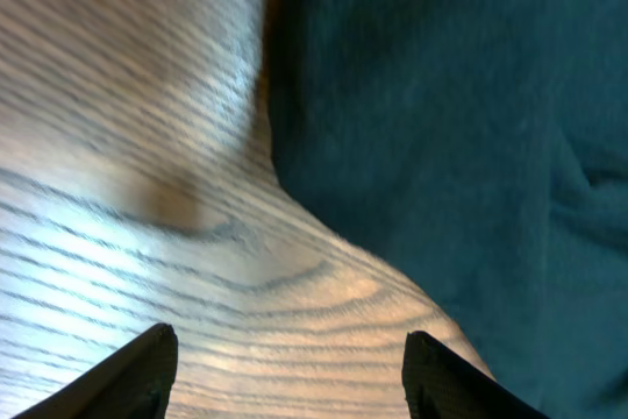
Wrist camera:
forward gap from fingertips along the approach axis to the black garment seen at [466, 111]:
5.3 centimetres
lateral and vertical TCP move to the black garment seen at [466, 111]:
right 5.7 centimetres; up 4.8 centimetres
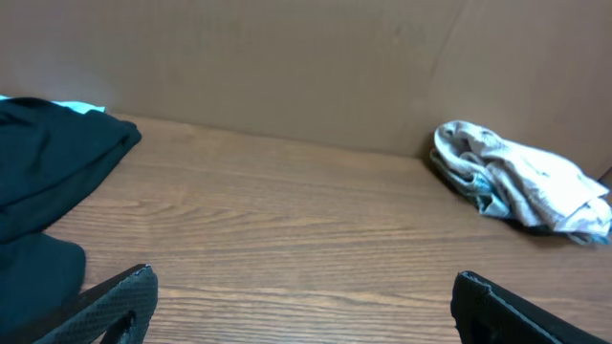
forward gap from fingertips along the approach axis to the black garment seen at [64, 146]:
29.6 centimetres
